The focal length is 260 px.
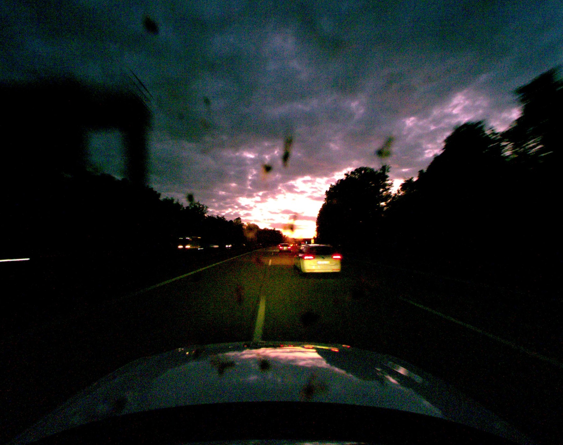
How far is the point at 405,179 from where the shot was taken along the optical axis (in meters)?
77.2

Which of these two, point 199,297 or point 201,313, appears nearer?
point 201,313

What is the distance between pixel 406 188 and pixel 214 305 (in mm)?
79107

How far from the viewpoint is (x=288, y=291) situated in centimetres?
804

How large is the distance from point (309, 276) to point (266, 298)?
3893 mm

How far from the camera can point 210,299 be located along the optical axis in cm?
693

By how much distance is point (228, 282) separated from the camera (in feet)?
33.2

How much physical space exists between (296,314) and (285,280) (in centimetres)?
499

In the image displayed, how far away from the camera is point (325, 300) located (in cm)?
676

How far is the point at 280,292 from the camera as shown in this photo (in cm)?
787

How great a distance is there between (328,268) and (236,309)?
5.00 meters

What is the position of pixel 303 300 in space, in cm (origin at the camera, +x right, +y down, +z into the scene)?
(58, 198, 680)

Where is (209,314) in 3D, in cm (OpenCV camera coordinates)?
(-156, 196, 550)

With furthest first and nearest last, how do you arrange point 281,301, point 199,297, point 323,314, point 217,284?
1. point 217,284
2. point 199,297
3. point 281,301
4. point 323,314

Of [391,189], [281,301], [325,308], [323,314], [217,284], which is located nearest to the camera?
[323,314]

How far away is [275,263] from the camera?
19137mm

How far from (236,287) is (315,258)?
10.6ft

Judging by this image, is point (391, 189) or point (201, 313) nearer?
point (201, 313)

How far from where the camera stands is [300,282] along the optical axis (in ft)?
32.1

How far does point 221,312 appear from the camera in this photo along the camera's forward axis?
5564 millimetres

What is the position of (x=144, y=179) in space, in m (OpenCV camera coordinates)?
(-6.49, -2.01, 12.23)

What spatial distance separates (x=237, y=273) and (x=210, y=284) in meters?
3.94

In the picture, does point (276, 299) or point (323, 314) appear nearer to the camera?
point (323, 314)
